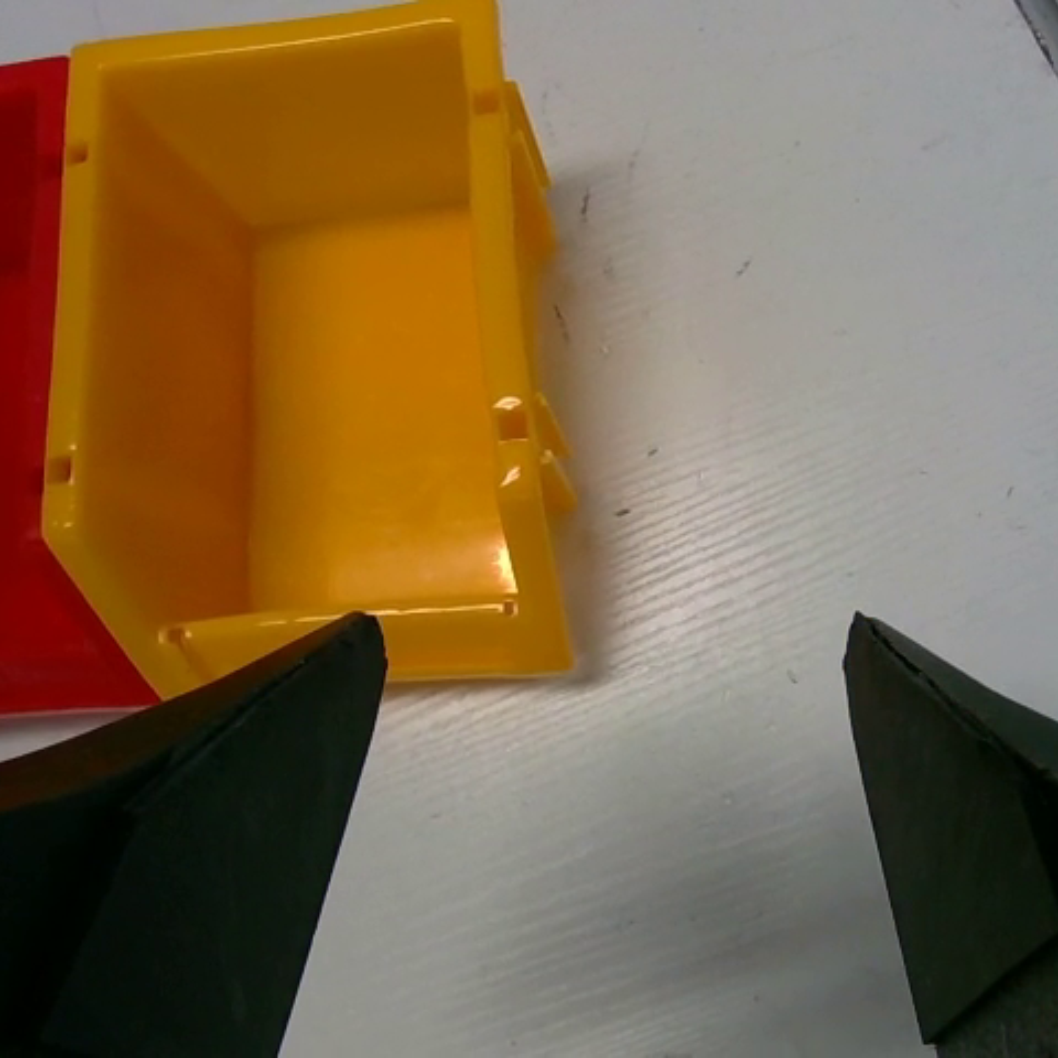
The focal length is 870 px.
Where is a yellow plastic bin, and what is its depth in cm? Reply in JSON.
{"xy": [303, 424], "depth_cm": 29.2}
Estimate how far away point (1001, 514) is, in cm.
26.5
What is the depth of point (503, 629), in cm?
23.3
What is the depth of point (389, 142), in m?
0.266
